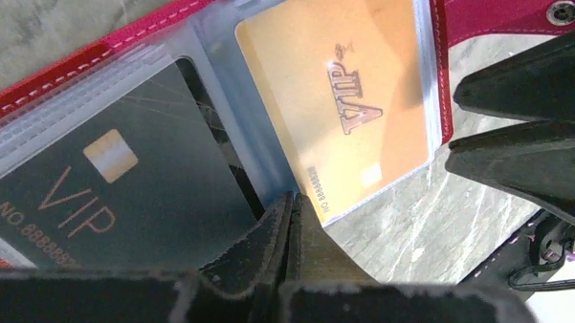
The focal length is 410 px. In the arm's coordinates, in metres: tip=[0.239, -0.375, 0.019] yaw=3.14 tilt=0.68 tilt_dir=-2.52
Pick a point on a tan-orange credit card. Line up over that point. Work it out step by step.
Tan-orange credit card: at (331, 50)
Spot straight below the gripper: (294, 202)
Offset right in the picture ≈ 0.009 m
Offset up in the picture ≈ 0.055 m
Picture right, in the arm's axes = (cos(yaw), sin(yaw)) = (cos(3.14), sin(3.14)) = (-1.000, 0.002)
Picture up, in the arm's axes = (-sin(yaw), cos(yaw)) = (-0.002, -1.000)
Move = offset right * picture right + offset up * picture up = 0.009 * (-1.000, 0.002) + 0.055 * (-0.002, -1.000) = (-0.009, -0.055) m
New position = tip + move = (0.239, -0.375) + (-0.009, -0.055) = (0.230, -0.430) m
Length of the move = sqrt((-0.009)^2 + (-0.055)^2) = 0.056 m
Lined up already (within 0.02 m)? 0.056 >= 0.02, so no
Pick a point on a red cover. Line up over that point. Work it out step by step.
Red cover: at (519, 0)
Spot straight below the gripper: (294, 202)
Offset right in the picture ≈ 0.082 m
Offset up in the picture ≈ 0.065 m
Picture right, in the arm's axes = (cos(yaw), sin(yaw)) = (cos(3.14), sin(3.14)) = (-1.000, 0.002)
Picture up, in the arm's axes = (-sin(yaw), cos(yaw)) = (-0.002, -1.000)
Move = offset right * picture right + offset up * picture up = 0.082 * (-1.000, 0.002) + 0.065 * (-0.002, -1.000) = (-0.082, -0.065) m
New position = tip + move = (0.239, -0.375) + (-0.082, -0.065) = (0.157, -0.440) m
Length of the move = sqrt((-0.082)^2 + (-0.065)^2) = 0.105 m
Lined up already (within 0.02 m)? 0.105 >= 0.02, so no
